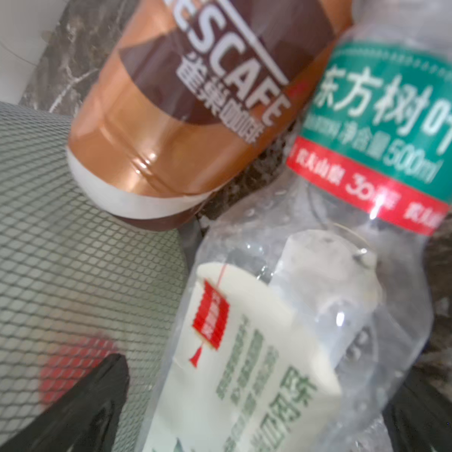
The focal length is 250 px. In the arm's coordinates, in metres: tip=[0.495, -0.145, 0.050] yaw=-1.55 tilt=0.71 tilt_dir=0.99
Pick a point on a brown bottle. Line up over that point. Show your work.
Brown bottle: at (199, 98)
Spot straight below the gripper: (250, 372)
Offset right in the picture ≈ 0.000 m
Offset up in the picture ≈ 0.084 m
Picture right, in the arm's axes = (cos(yaw), sin(yaw)) = (cos(-1.55), sin(-1.55)) = (0.021, -1.000)
Picture up, in the arm's axes = (-sin(yaw), cos(yaw)) = (1.000, 0.021)
Move = offset right × picture right + offset up × picture up = 0.000 × (0.021, -1.000) + 0.084 × (1.000, 0.021) = (0.084, 0.002) m
Target = tip + move = (0.495, -0.145) + (0.084, 0.002) = (0.579, -0.143) m
Length of the move = √(0.084² + 0.002²) = 0.084 m
Lined up before the move (within 0.02 m)? 0.084 ≥ 0.02, so no
